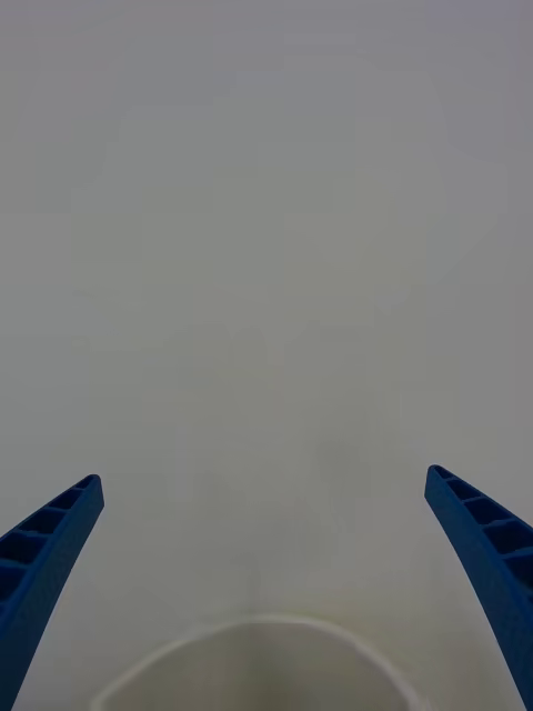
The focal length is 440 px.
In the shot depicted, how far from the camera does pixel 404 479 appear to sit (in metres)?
0.245

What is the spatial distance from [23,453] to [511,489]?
283 mm

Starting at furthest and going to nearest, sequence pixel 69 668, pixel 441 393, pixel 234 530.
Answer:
pixel 69 668
pixel 234 530
pixel 441 393

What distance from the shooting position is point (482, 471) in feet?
0.795

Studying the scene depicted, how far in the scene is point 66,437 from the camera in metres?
0.250

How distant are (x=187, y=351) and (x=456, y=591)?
0.706ft

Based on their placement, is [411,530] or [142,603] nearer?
[411,530]

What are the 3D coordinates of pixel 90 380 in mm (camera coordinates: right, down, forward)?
(-98, 13, 244)

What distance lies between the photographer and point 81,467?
25.4 cm

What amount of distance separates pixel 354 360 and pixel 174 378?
0.325 feet

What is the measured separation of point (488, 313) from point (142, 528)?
23.3cm

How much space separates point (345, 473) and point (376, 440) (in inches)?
1.03

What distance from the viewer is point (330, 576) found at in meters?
0.261

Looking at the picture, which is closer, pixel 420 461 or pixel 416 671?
pixel 420 461

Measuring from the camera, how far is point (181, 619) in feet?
0.898

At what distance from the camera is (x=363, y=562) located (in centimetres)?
25.8

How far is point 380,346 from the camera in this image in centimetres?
23.5

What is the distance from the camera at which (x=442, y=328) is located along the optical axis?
9.18 inches

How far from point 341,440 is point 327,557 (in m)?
0.075

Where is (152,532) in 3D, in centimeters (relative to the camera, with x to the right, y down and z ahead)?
(-6.8, 10.6, 26.1)

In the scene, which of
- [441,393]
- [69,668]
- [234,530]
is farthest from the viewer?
[69,668]

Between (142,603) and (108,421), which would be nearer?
(108,421)

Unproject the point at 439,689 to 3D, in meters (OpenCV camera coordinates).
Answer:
(0.111, 0.212, 0.275)
